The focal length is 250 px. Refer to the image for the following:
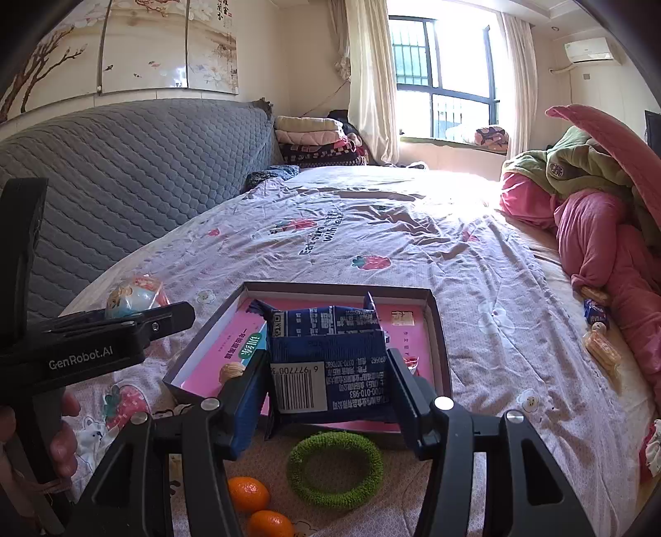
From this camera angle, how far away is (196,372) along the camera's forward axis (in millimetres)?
280

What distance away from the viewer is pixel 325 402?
97 mm

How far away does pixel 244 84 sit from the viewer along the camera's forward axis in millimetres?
1440

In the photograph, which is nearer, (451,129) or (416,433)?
(416,433)

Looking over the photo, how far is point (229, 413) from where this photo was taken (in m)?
0.069

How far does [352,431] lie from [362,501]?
6.3cm

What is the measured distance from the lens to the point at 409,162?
7.916ft

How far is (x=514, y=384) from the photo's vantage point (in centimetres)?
22.2

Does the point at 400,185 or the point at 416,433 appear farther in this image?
the point at 400,185

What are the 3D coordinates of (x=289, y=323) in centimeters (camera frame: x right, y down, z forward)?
(-1.6, 1.4, 10.5)

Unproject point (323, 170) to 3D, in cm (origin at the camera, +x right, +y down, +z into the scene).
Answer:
(-3.1, -75.8, 150.1)

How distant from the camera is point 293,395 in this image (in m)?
0.096

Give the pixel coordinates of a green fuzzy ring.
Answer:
[334, 469]

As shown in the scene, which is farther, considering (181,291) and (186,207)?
(186,207)

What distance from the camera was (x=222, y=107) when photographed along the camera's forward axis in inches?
41.52

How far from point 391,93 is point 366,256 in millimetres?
2427

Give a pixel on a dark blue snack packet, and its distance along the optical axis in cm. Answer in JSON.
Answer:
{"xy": [326, 359], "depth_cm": 10.2}

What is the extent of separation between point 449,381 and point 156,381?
34.7 cm

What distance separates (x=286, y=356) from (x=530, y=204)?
0.924m

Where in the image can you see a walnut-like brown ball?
(231,370)
